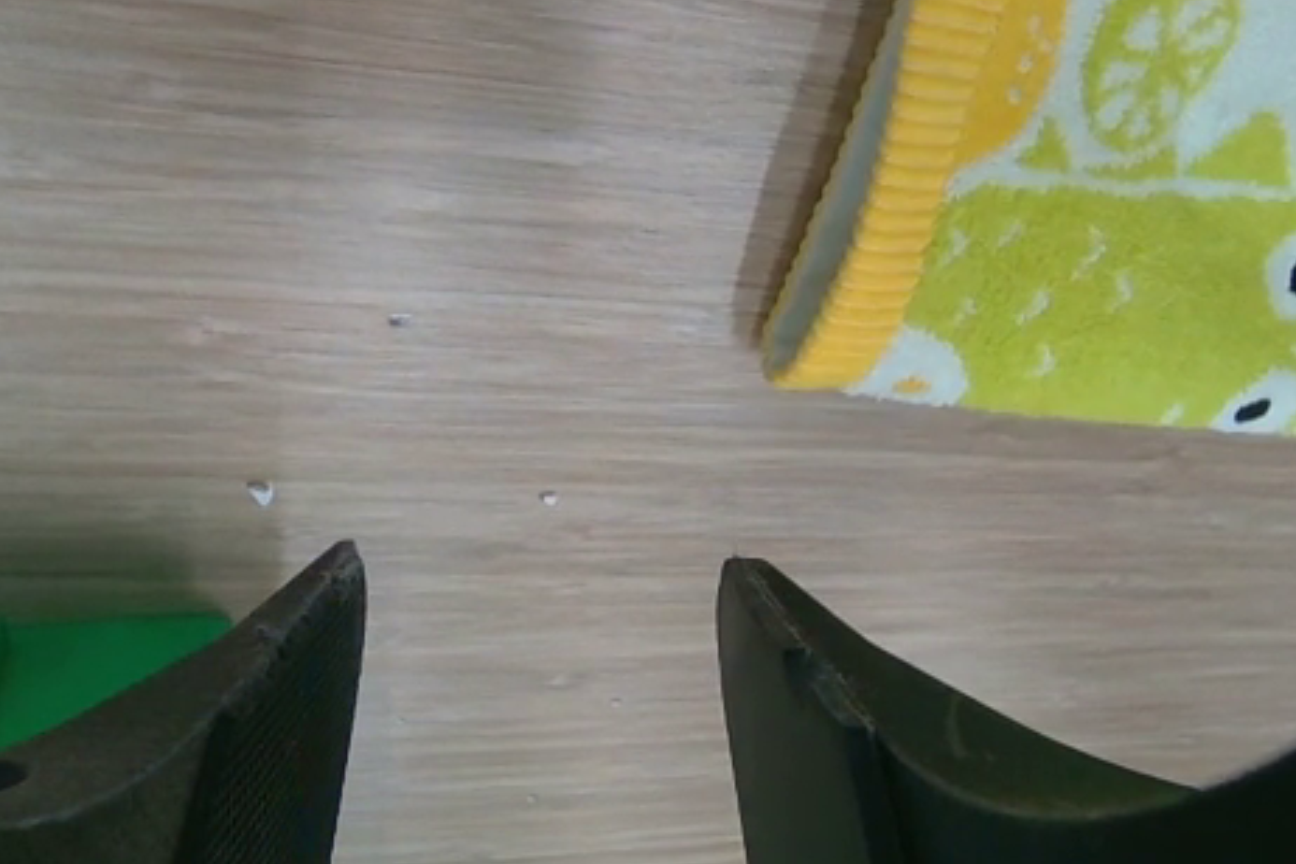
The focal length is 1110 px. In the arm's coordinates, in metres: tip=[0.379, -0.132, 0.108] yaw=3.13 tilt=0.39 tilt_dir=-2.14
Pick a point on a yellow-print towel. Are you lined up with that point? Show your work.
Yellow-print towel: pixel (1148, 180)
Going straight down, the gripper lands at: (456, 286)
Gap right in the image ≈ 0.146 m
Gap up in the image ≈ 0.018 m
Image right, in the arm's axes = (cos(yaw), sin(yaw)) = (cos(3.13), sin(3.13)) = (-1.000, 0.012)
Image up, in the arm's axes = (-sin(yaw), cos(yaw)) = (-0.012, -1.000)
Move = gap right × image right + gap up × image up = 0.146 × (-1.000, 0.012) + 0.018 × (-0.012, -1.000) = (-0.146, -0.016) m
Target = tip + move = (0.379, -0.132) + (-0.146, -0.016) = (0.233, -0.148) m
Length of the move = √((-0.146)² + (-0.016)²) = 0.147 m
Lined up (within 0.02 m)? 0.147 ≥ 0.02, so no
